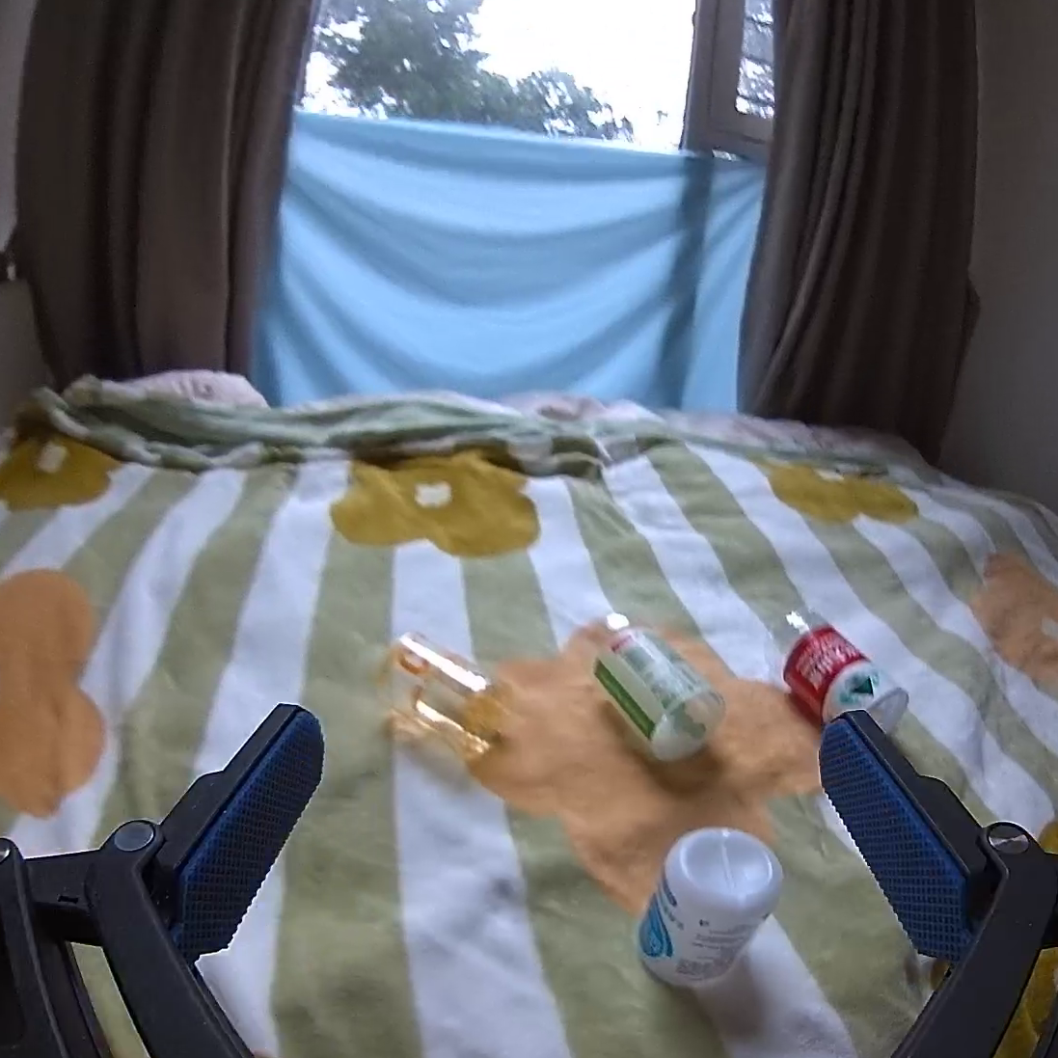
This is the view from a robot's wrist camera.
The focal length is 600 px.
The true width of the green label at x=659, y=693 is six centimetres.
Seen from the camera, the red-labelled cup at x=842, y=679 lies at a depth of forty-one centimetres.
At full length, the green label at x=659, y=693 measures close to ten centimetres.
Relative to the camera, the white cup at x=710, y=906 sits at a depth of twenty-three centimetres.
